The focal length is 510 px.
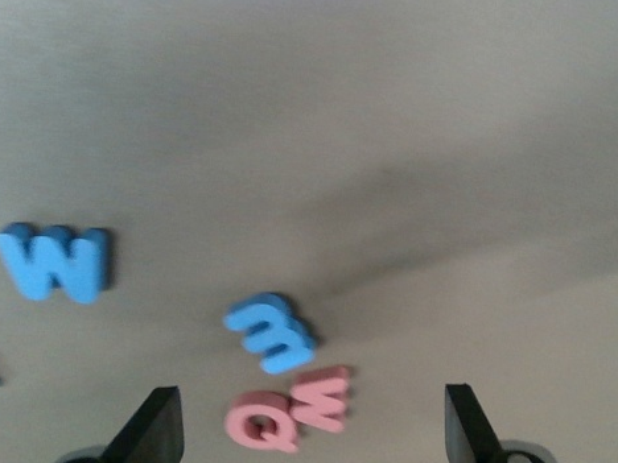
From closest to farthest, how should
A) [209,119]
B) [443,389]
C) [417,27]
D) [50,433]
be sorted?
[417,27] < [209,119] < [443,389] < [50,433]

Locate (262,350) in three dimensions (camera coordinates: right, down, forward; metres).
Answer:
(-0.020, 0.051, 0.226)

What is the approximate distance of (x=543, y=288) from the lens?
0.658 ft

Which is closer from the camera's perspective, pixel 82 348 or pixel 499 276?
pixel 499 276

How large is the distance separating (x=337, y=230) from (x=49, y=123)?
0.355 feet

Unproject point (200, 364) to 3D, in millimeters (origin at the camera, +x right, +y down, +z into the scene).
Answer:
(-49, 60, 236)

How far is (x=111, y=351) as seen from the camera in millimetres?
236

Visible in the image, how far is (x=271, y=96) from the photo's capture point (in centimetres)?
17.1

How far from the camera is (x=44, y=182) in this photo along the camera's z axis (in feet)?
0.64

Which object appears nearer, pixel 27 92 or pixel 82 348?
pixel 27 92

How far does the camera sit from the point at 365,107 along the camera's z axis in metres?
0.17

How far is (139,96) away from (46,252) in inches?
2.90

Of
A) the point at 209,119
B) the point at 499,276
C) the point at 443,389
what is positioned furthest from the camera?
the point at 443,389

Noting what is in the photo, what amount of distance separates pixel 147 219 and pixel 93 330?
6.5cm

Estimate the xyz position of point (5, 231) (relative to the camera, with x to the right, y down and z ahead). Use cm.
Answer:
(-11.4, 0.0, 20.1)

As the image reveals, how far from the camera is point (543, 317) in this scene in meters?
0.21

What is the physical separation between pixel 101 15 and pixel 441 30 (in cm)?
10.7

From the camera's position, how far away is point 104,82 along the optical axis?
0.568 feet

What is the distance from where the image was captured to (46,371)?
0.25 metres

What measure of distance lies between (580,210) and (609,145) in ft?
0.09

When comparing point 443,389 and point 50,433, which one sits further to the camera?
point 50,433

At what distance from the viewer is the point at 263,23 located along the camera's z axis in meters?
0.16
